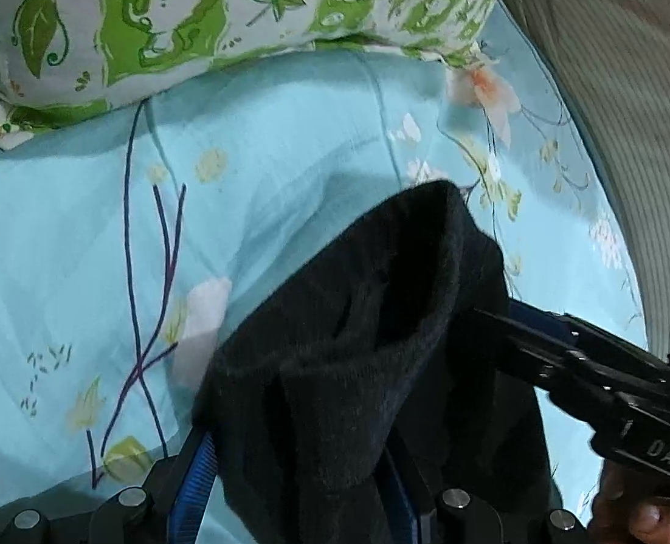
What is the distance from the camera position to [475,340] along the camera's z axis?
0.142m

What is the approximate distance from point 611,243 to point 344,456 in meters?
0.458

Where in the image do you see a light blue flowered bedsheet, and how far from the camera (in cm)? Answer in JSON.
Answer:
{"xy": [29, 285], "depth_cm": 7.5}

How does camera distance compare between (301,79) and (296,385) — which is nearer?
(296,385)

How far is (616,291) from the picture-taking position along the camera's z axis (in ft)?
1.213

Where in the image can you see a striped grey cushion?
[667, 103]

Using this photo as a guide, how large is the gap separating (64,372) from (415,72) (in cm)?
23.9

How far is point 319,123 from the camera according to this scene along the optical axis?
15.1cm

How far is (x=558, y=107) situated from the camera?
350 mm

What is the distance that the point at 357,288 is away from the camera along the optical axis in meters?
0.132

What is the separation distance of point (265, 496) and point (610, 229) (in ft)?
1.572

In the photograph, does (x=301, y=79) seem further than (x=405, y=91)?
No

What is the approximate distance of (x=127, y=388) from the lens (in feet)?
0.291

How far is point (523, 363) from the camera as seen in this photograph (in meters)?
0.132

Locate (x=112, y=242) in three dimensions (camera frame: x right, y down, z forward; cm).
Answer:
(-6.2, -1.0, 9.3)

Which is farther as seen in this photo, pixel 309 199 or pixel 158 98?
pixel 309 199

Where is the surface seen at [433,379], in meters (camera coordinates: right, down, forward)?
(0.042, 0.044, 0.149)

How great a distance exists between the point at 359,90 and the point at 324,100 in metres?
0.027

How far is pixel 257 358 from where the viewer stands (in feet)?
0.360

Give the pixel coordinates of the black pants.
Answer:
(363, 358)
